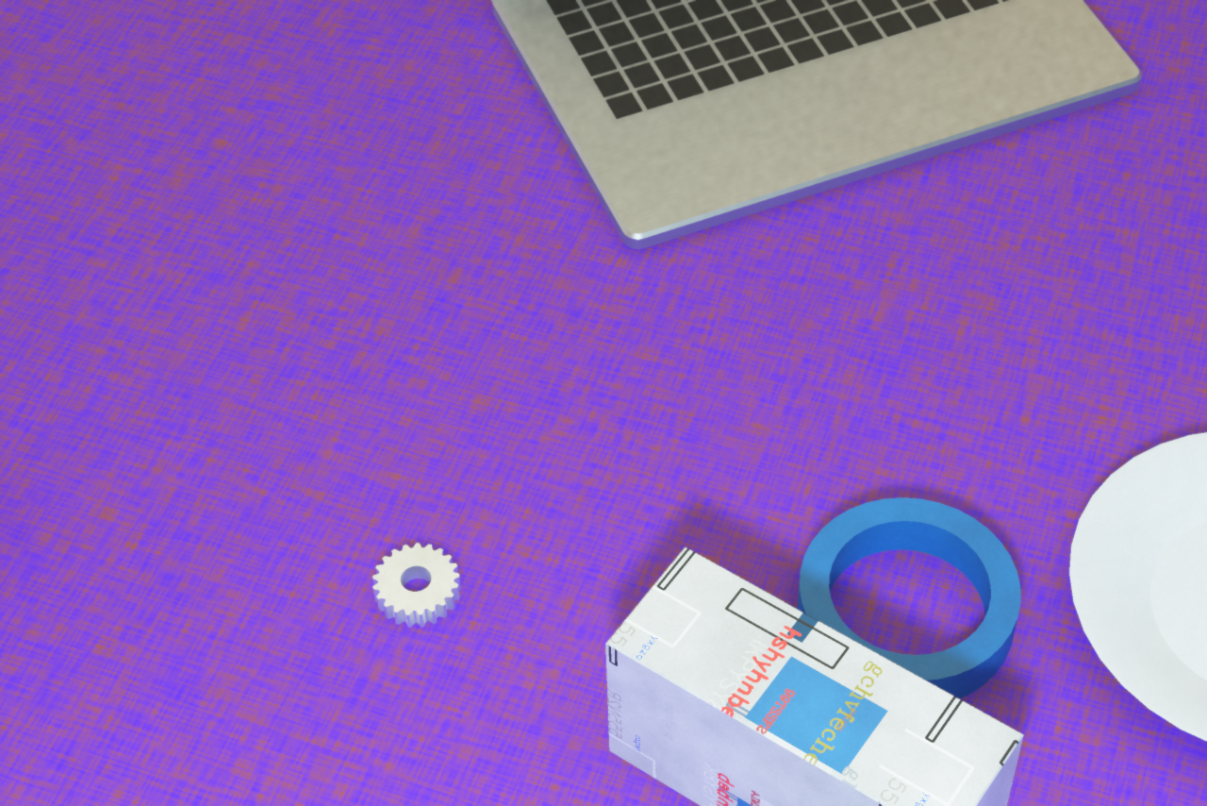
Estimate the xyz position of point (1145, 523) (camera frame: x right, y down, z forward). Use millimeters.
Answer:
(264, 59, 1115)

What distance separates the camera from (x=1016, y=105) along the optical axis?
129.6 cm

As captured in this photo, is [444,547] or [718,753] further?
[444,547]

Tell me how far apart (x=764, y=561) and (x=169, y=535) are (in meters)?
0.295

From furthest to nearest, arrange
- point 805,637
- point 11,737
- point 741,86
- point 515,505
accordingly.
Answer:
point 741,86
point 515,505
point 11,737
point 805,637

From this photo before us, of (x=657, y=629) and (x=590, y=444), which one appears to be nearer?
(x=657, y=629)

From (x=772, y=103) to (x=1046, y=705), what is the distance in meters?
0.406

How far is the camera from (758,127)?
4.228 ft

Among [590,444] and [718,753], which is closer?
[718,753]

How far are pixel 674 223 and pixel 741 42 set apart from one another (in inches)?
5.82

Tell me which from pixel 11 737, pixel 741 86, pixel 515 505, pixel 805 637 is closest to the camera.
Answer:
pixel 805 637

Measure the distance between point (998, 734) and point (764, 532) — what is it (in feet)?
0.694

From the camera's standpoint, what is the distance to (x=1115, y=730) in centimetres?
105.5

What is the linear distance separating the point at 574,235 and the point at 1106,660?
382 millimetres

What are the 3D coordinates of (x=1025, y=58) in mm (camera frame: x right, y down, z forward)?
(243, -199, 1320)

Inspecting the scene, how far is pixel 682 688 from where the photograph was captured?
967mm

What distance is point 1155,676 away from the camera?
105.7 centimetres

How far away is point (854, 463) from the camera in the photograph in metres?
1.154

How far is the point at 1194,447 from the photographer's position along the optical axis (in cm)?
113.2

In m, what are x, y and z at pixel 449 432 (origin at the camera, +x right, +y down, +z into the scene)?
(-0.079, 0.015, 1.172)

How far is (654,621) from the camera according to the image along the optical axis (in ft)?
3.239

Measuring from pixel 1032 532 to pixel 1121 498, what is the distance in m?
0.046

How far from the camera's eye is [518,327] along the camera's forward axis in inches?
47.83
